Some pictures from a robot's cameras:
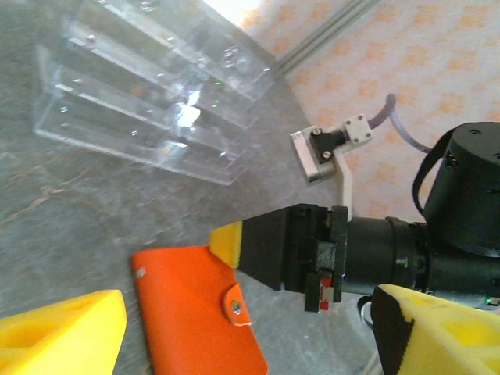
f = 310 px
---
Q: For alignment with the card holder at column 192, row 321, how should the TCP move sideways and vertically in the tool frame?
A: 3.8 centimetres to the left, 9.3 centimetres down
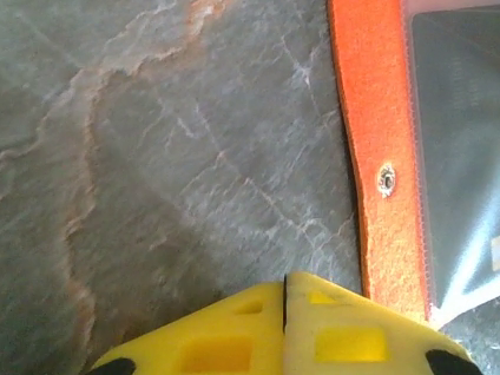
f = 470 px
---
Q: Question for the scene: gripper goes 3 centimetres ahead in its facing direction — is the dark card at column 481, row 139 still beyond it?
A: yes
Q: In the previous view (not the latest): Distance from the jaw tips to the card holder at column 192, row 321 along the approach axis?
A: 7.3 centimetres
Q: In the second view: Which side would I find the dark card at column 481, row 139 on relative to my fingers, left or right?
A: right
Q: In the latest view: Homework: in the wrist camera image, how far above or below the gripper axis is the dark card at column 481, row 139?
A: 0.9 centimetres up
